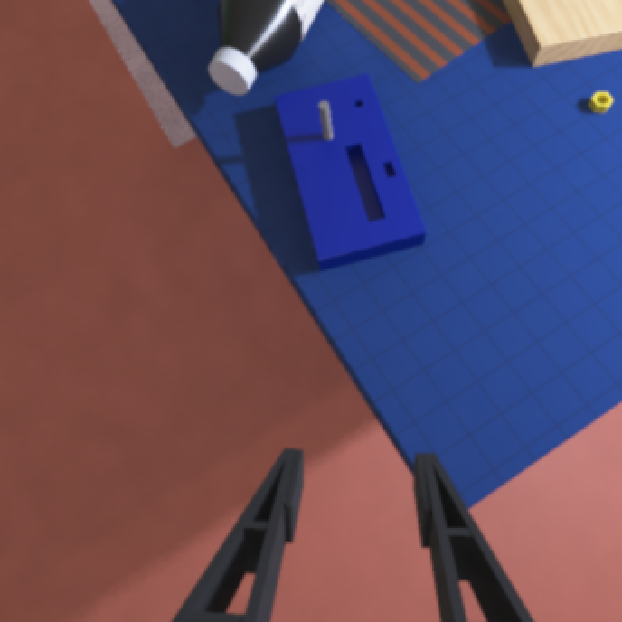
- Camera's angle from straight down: 21°
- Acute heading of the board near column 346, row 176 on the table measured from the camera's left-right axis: 77°
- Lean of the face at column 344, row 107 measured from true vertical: 89°
